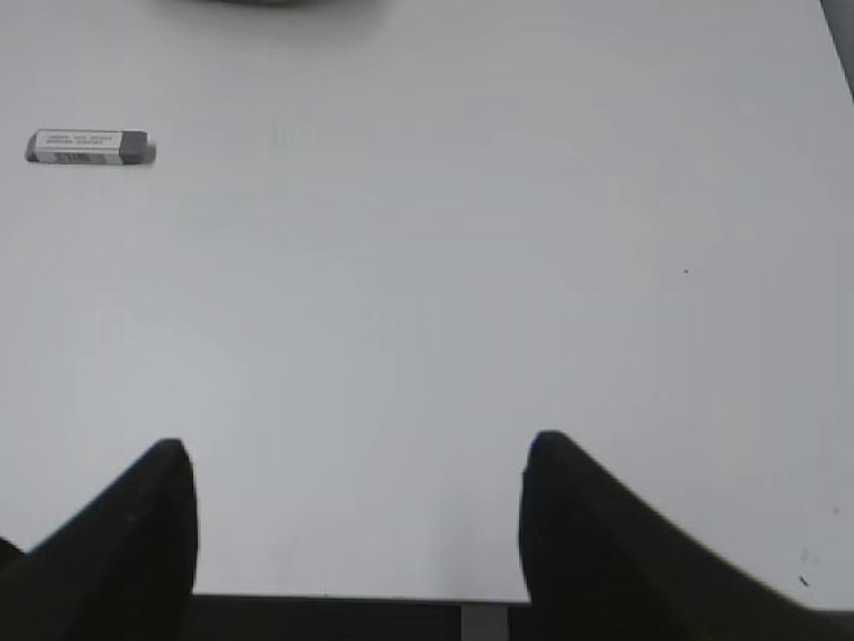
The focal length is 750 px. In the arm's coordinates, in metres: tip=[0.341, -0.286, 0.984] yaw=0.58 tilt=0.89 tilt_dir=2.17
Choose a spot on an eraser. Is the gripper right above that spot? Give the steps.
Eraser: pixel (50, 145)
Where the gripper would land: (368, 623)
Error right in the picture ≈ -0.159 m
Error up in the picture ≈ 0.233 m
Picture right, in the arm's axes = (cos(yaw), sin(yaw)) = (cos(0.58), sin(0.58)) = (0.836, 0.548)
Picture up, in the arm's axes = (-sin(yaw), cos(yaw)) = (-0.548, 0.836)
Move = error right · picture right + error up · picture up = -0.159 · (0.836, 0.548) + 0.233 · (-0.548, 0.836) = (-0.261, 0.108) m
New position = tip + move = (0.341, -0.286) + (-0.261, 0.108) = (0.080, -0.178) m
Length of the move = √((-0.261)² + 0.108²) = 0.282 m
Lined up (within 0.02 m)? 0.282 ≥ 0.02, so no
